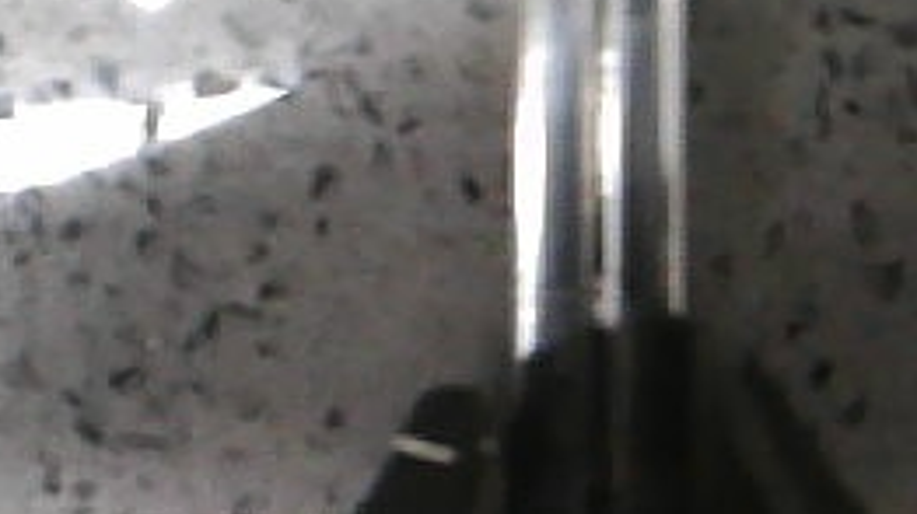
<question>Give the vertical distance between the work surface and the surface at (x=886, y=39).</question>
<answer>Relative to the work surface, the height of the surface at (x=886, y=39) is 0.0 in.</answer>
